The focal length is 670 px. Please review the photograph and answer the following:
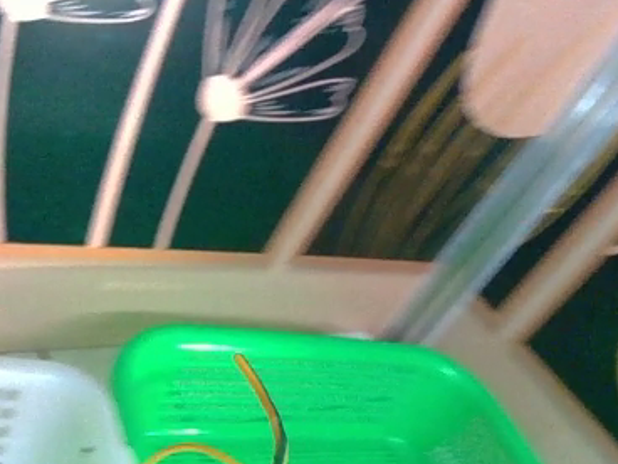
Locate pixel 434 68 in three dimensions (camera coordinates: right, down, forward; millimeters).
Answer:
(98, -128, 546)

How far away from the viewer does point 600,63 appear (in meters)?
0.657

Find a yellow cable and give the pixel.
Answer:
[266,400]

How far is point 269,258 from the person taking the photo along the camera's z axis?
1.965ft

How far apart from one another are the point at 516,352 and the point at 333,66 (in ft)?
1.334

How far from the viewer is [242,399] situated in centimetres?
53.3

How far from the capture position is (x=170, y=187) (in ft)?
1.574

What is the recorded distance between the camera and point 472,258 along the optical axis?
754 millimetres

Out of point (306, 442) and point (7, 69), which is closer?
point (7, 69)

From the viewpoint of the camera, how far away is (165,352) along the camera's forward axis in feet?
1.511

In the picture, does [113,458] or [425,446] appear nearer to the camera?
[113,458]

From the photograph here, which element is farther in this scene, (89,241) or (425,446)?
(425,446)

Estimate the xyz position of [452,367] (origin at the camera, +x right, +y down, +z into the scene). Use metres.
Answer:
(0.135, 0.128, 0.629)

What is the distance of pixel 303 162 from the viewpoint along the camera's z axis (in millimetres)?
537

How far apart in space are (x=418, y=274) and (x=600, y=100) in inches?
9.97

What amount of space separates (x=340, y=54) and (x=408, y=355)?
0.906ft

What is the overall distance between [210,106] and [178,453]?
0.855 feet

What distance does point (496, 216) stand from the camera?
28.79 inches
